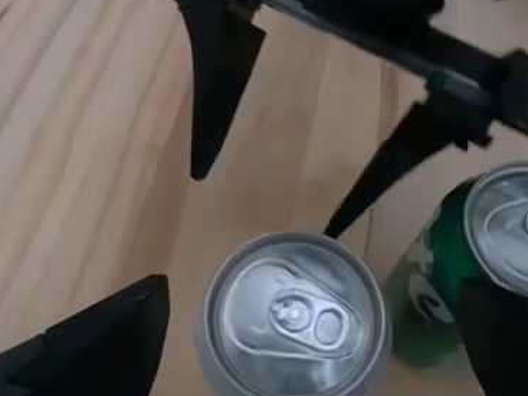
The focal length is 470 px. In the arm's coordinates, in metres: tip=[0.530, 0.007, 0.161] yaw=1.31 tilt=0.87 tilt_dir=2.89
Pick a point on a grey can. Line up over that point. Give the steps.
Grey can: at (292, 331)
Going straight down, the gripper lands at: (310, 346)
Error right in the image: about -0.005 m
Error up in the image: about 0.005 m
Image right, in the arm's axes = (cos(yaw), sin(yaw)) = (cos(1.31), sin(1.31)) = (0.258, 0.966)
Image up, in the arm's axes = (-sin(yaw), cos(yaw)) = (-0.966, 0.258)
Move = error right * image right + error up * image up = -0.005 * (0.258, 0.966) + 0.005 * (-0.966, 0.258) = (-0.006, -0.004) m
Target = tip + move = (0.530, 0.007) + (-0.006, -0.004) = (0.524, 0.003) m
Length of the move = sqrt((-0.006)^2 + (-0.004)^2) = 0.007 m
Lined up already (within 0.02 m)? 0.007 < 0.02, so yes
